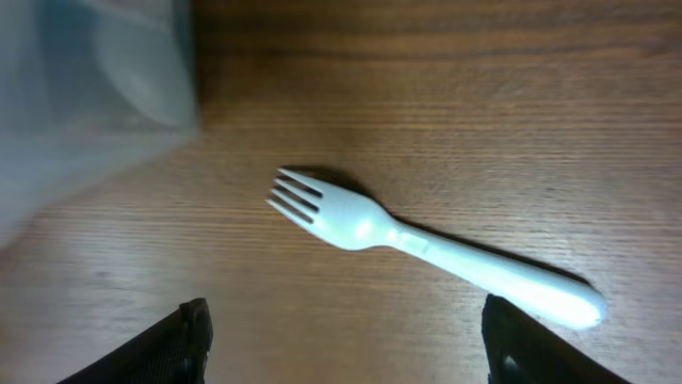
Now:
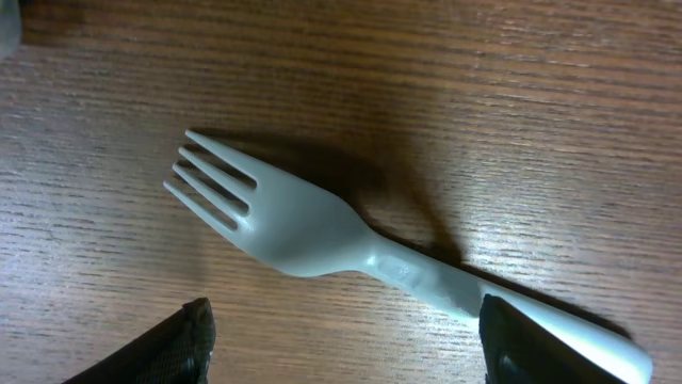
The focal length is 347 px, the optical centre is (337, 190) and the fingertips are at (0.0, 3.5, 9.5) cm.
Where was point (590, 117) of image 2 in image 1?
[521, 135]
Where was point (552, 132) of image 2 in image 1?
[499, 147]
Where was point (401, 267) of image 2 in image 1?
[415, 241]
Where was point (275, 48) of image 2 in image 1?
[326, 116]
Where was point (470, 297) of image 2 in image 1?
[467, 260]
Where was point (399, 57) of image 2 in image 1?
[397, 114]
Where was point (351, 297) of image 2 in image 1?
[385, 265]
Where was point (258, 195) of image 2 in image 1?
[323, 202]
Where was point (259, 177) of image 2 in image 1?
[323, 191]
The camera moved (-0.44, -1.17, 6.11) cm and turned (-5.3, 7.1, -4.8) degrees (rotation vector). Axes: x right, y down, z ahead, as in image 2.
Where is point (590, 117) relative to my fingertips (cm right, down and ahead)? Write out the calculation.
Match in image 1: (521, 135)
Lens distortion: small
Corrected for the turn = (521, 135) rotated by (5.3, -7.1, 4.8) degrees = (477, 119)
Disparity in x = 477 - 590 = -113 px
Pixels from centre = 477 - 337 = 140 px
Depth = (focal length · move right - pixels from centre · move ahead) / disparity = (347 · (-0.44) - 140 · 6.11) / (-113) = (-152.68 - 855.4) / (-113) = -1008.08 / (-113) = 8.9 cm
Right of the camera = (x - centre x) · depth / focal length = (590 - 337) · 8.9 / 347 = 6.5 cm
Down from the camera = (y - centre y) · depth / focal length = (117 - 190) · 8.9 / 347 = -1.9 cm
From the fingertips = (right, down, depth) - fingertips = (6.5, -1.9, 8.9) - (0.0, 3.5, 9.5) = (6.5, -5.4, -0.6) cm
Between the fingers? no
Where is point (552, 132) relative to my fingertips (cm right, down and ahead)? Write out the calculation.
Match in image 1: (499, 147)
Lens distortion: small
Corrected for the turn = (499, 147) rotated by (5.3, -7.1, 4.8) degrees = (455, 128)
Disparity in x = 455 - 552 = -97 px
Pixels from centre = 455 - 337 = 118 px
Depth = (focal length · move right - pixels from centre · move ahead) / disparity = (347 · (-0.44) - 118 · 6.11) / (-97) = (-152.68 - 720.98) / (-97) = -873.66 / (-97) = 9.0 cm
Right of the camera = (x - centre x) · depth / focal length = (552 - 337) · 9.0 / 347 = 5.6 cm
Down from the camera = (y - centre y) · depth / focal length = (132 - 190) · 9.0 / 347 = -1.5 cm
From the fingertips = (right, down, depth) - fingertips = (5.6, -1.5, 9.0) - (0.0, 3.5, 9.5) = (5.6, -5.0, -0.5) cm
Between the fingers? no
